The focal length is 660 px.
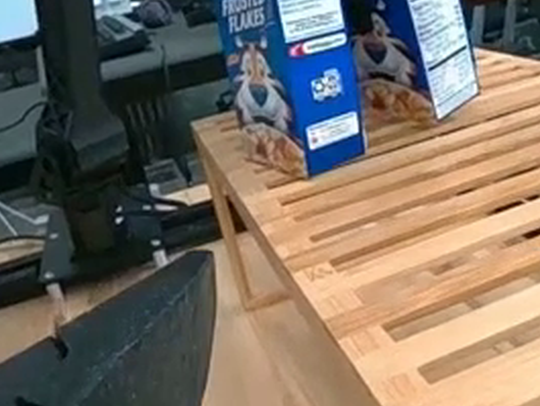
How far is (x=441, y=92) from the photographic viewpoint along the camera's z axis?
38.0cm

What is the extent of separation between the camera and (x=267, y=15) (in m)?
0.340

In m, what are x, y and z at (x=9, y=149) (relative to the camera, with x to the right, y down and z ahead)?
(-0.386, -0.081, 1.024)

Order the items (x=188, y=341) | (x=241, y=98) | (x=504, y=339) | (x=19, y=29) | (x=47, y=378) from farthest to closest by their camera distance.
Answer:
(x=19, y=29) > (x=241, y=98) > (x=504, y=339) > (x=188, y=341) > (x=47, y=378)

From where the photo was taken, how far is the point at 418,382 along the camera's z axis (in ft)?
0.634

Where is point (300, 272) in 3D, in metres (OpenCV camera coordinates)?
(0.013, 0.027, 0.270)

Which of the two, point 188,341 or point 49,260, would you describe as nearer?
point 188,341

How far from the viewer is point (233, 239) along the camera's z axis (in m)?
0.569

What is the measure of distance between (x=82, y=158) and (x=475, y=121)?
0.400 m

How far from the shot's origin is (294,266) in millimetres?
276

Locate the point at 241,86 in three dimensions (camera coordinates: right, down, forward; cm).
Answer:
(-1.6, -7.0, 39.6)

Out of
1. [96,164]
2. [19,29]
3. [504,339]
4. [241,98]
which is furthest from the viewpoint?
[19,29]

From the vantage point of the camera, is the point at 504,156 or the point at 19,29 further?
the point at 19,29

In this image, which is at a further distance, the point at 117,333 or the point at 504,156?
the point at 504,156

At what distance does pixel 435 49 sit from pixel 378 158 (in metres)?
0.071

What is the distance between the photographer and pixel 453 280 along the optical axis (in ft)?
0.780

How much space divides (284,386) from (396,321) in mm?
267

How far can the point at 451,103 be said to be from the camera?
0.386 metres

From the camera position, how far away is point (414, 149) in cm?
36.9

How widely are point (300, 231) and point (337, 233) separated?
1.7cm

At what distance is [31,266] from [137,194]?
149 mm

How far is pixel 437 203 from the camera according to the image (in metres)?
0.297

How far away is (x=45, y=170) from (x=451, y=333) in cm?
54.5
